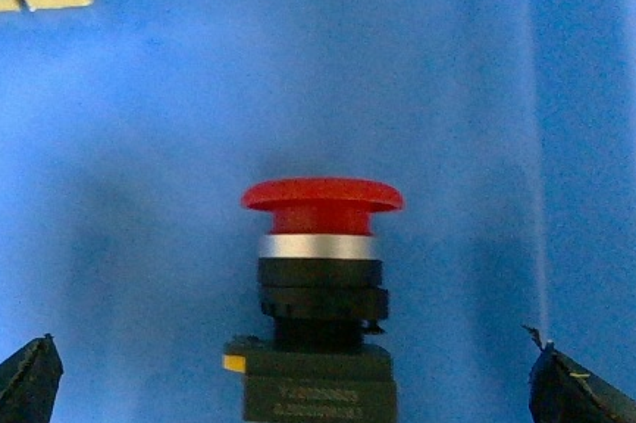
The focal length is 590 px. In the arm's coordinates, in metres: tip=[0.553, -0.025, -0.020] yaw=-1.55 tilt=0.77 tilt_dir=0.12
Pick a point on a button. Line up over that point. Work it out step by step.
Button: pixel (316, 388)
Where the gripper would land: (284, 347)
Offset right in the picture ≈ 0.007 m
Offset up in the picture ≈ -0.008 m
Picture right, in the arm's axes = (cos(yaw), sin(yaw)) = (cos(-1.55), sin(-1.55)) = (0.021, -1.000)
Picture up, in the arm's axes = (-sin(yaw), cos(yaw)) = (1.000, 0.021)
Move = offset right × picture right + offset up × picture up = 0.007 × (0.021, -1.000) + (-0.008) × (1.000, 0.021) = (-0.008, -0.007) m
Target = tip + move = (0.553, -0.025) + (-0.008, -0.007) = (0.545, -0.032) m
Length of the move = √((-0.008)² + (-0.007)²) = 0.011 m
Already lined up (within 0.02 m)? 0.011 < 0.02, so yes
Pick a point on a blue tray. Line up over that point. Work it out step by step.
Blue tray: pixel (59, 226)
Where the gripper would land: (284, 347)
Offset right in the picture ≈ -0.066 m
Offset up in the picture ≈ 0.035 m
Picture right, in the arm's axes = (cos(yaw), sin(yaw)) = (cos(-1.55), sin(-1.55)) = (0.021, -1.000)
Picture up, in the arm's axes = (-sin(yaw), cos(yaw)) = (1.000, 0.021)
Move = offset right × picture right + offset up × picture up = -0.066 × (0.021, -1.000) + 0.035 × (1.000, 0.021) = (0.034, 0.067) m
Target = tip + move = (0.553, -0.025) + (0.034, 0.067) = (0.587, 0.042) m
Length of the move = √(0.034² + 0.067²) = 0.075 m
Already lined up (within 0.02 m)? 0.075 ≥ 0.02, so no
